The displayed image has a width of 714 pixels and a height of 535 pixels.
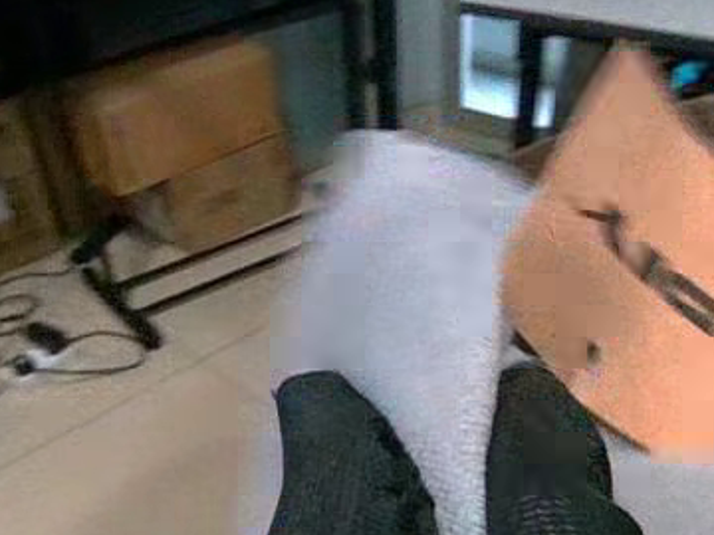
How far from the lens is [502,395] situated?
74mm

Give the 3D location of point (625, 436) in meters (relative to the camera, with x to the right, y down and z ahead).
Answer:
(0.042, 0.027, 0.123)

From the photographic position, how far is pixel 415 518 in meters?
0.063

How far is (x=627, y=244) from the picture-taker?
131mm

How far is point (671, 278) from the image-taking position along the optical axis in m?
0.132

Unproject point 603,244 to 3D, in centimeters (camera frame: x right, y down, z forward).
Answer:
(3.9, -0.3, 12.8)

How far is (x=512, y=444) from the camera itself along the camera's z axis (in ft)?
0.224

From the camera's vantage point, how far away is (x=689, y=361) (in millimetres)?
129

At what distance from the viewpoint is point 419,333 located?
8.7 cm

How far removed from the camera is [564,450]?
2.63 inches

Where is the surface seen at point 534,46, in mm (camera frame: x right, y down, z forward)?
(212, -261, 973)

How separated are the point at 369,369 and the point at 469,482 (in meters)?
0.023

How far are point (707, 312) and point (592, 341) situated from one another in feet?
0.086

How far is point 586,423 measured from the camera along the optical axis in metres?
0.072
